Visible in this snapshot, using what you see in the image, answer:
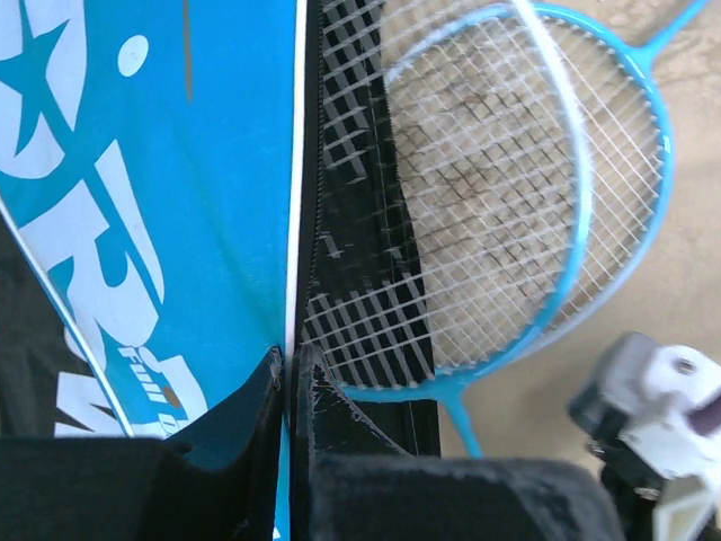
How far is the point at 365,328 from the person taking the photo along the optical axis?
0.986ft

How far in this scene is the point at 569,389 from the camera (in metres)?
0.330

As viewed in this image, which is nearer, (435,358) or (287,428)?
(287,428)

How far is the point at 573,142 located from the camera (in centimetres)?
30.8

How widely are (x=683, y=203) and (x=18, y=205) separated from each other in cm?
40.4

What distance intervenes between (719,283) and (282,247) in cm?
32.8

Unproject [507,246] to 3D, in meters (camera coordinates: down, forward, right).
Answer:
(-0.015, 0.310, 0.091)

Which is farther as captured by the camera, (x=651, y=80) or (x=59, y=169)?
(x=651, y=80)

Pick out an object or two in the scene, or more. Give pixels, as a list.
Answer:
- blue cover (178, 170)

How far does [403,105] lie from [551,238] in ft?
0.407

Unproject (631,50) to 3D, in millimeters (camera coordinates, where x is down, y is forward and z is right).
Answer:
(-133, 304, 163)

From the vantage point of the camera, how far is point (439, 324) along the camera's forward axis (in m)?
0.310

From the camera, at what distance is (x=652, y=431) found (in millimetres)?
160

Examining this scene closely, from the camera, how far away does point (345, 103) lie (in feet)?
0.932

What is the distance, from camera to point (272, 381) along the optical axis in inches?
4.38

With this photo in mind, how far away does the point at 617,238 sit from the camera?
0.320 m

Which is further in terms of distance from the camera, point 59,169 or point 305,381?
point 59,169

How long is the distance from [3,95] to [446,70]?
0.245 m
